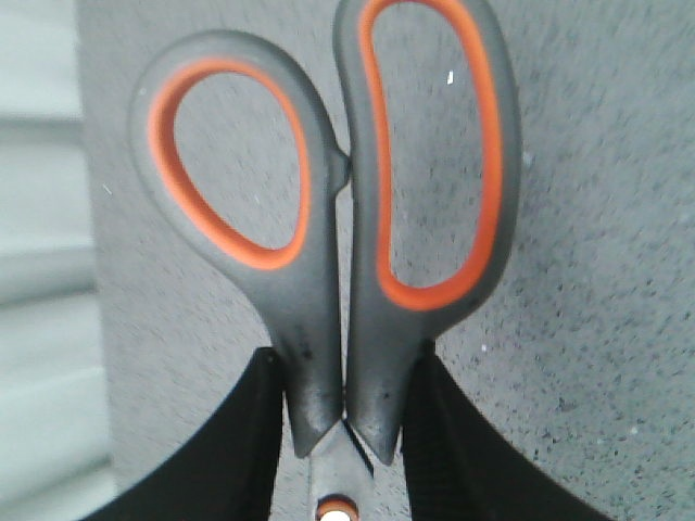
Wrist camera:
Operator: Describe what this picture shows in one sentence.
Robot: A pair of scissors with grey and orange handles is between two black gripper fingers above a speckled grey surface, with a blurry pale ridged object at the left.
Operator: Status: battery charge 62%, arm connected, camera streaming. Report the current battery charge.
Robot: The battery charge is 62%.
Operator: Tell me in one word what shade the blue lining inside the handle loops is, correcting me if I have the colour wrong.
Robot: Orange
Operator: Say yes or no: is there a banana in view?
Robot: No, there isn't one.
Operator: I want to know how far the scissors located at (326, 217) is from the camera. I need it in cm.
Robot: 10.2 centimetres
Operator: is the spot at (565, 126) further away than 50 centimetres from cam
Robot: no
Operator: How do the spot at (631, 83) and the spot at (22, 266) compare, which is closer to the camera?
Robot: the spot at (631, 83)
Operator: Order the spot at (376, 258) and the spot at (3, 18) by distance to the camera: which is closest?
Robot: the spot at (376, 258)
